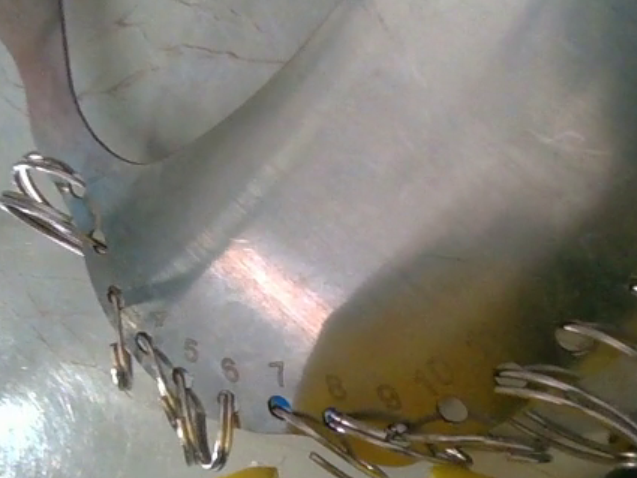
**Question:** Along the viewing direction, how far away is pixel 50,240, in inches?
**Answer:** about 5.1 in

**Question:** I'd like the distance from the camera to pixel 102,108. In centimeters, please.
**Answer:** about 10.8 cm

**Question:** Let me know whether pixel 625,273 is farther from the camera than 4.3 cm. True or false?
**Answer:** true

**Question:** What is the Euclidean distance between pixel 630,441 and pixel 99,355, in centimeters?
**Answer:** about 11.2 cm

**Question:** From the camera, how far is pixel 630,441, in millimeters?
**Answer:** about 73 mm

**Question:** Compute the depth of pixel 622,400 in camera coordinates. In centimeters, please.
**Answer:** about 7.4 cm

